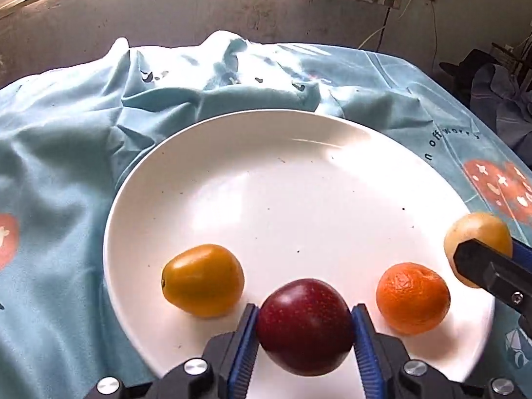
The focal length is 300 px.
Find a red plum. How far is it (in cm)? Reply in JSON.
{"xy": [305, 332], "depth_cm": 10.1}
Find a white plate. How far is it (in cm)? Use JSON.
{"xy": [305, 199], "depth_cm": 22.7}
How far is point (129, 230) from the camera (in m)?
0.155
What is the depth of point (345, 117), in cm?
29.1
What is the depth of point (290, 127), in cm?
25.5
